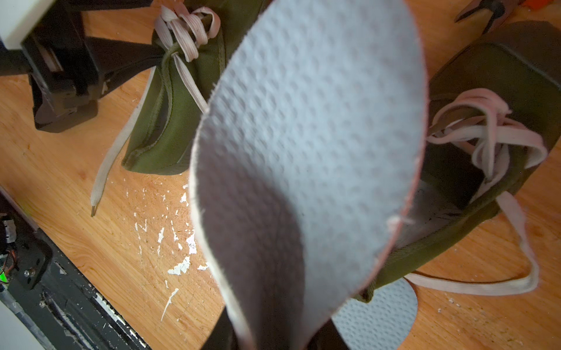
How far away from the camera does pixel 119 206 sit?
0.289 metres

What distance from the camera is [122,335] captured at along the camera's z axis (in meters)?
0.285

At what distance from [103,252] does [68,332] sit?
0.134 meters

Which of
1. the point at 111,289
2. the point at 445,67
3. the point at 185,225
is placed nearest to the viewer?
the point at 445,67

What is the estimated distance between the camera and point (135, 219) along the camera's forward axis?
0.281 metres

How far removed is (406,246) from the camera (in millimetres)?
157

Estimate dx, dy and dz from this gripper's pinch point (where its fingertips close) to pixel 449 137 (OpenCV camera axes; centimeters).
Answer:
(11.2, -7.0, 3.1)

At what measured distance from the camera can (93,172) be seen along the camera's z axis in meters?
0.302

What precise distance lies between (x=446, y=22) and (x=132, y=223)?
0.443 m

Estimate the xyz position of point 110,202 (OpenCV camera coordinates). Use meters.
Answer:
(-0.245, 0.045, 0.293)

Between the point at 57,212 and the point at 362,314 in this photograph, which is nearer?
the point at 362,314

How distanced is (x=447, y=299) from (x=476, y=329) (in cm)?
3.3

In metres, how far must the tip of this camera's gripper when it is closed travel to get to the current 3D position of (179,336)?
0.259

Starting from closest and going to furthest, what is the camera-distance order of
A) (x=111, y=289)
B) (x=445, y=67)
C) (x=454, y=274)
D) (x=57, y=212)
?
(x=445, y=67)
(x=454, y=274)
(x=111, y=289)
(x=57, y=212)

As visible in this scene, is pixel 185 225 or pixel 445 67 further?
pixel 185 225

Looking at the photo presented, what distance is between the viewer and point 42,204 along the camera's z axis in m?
0.325

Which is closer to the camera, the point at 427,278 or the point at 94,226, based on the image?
the point at 427,278

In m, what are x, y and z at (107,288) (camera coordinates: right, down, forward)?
(-0.245, 0.163, 0.289)

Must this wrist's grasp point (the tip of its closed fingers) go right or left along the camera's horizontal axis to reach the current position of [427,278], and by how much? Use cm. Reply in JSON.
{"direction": "right", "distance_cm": 15.4}

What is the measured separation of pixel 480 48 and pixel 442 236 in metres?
0.147

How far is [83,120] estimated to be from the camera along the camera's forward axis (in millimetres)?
305

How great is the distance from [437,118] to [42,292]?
560 millimetres

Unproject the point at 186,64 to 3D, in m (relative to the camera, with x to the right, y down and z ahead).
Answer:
(-0.086, -0.096, 0.191)

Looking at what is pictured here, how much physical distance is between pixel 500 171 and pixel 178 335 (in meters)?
0.363

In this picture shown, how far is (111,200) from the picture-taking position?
0.960 ft

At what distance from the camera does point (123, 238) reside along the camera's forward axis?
28.5 cm

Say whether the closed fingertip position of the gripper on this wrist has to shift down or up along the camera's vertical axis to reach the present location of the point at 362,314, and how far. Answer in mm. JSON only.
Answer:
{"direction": "down", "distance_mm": 90}
